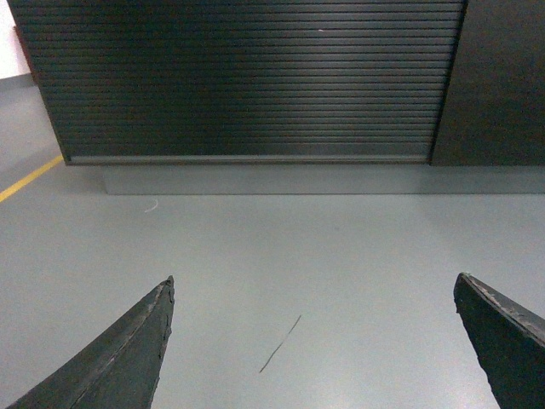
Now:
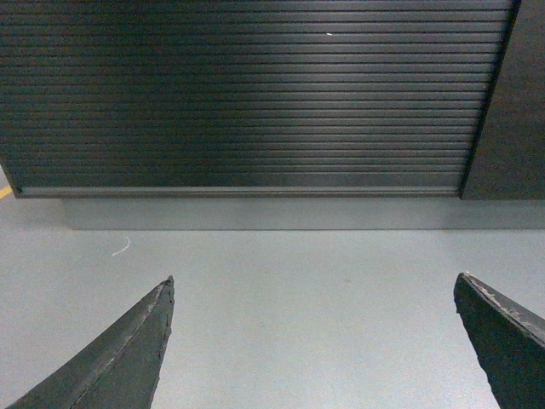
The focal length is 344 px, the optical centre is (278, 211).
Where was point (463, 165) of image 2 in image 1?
[431, 137]
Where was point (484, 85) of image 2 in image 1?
[444, 71]
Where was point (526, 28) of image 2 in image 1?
[473, 25]
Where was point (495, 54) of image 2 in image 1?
[450, 45]
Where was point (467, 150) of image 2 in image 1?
[433, 124]
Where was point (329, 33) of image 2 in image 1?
[319, 29]
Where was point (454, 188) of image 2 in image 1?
[424, 156]
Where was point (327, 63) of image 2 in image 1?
[319, 53]
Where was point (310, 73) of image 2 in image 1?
[305, 61]
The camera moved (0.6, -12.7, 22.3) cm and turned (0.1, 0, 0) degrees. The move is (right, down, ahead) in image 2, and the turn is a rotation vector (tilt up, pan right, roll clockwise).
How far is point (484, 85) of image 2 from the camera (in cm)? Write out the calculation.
Same point in image 1: (444, 71)
Lens distortion: small
With the camera's turn undone = (444, 71) rotated by (-0.1, 0, 0) degrees = (444, 72)
Shift in x = 444 − 484 = -40 px
Pixels from centre = 444 − 278 = 166 px
Depth = (focal length × move right − pixels from centre × move ahead) ÷ shift = (344 × 0.6 − 166 × 22.3) ÷ (-40) = (206.4 − 3701.8) ÷ (-40) = -3495.4 ÷ (-40) = 87.4 cm
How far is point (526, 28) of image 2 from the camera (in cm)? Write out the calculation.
Same point in image 1: (473, 25)
Lens distortion: small
With the camera's turn undone = (473, 25) rotated by (-0.1, 0, 0) degrees = (473, 26)
Shift in x = 473 − 526 = -53 px
Pixels from centre = 473 − 278 = 195 px
Depth = (focal length × move right − pixels from centre × move ahead) ÷ shift = (344 × 0.6 − 195 × 22.3) ÷ (-53) = (206.4 − 4348.5) ÷ (-53) = -4142.1 ÷ (-53) = 78.2 cm
